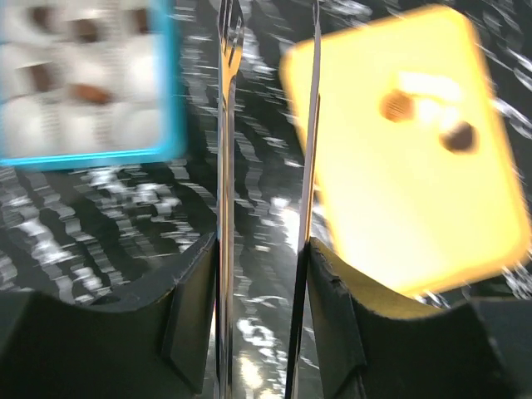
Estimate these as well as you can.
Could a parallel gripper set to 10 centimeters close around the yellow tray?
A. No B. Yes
A.
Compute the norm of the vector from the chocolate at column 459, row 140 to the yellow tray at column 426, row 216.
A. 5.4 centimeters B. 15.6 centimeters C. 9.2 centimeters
C.
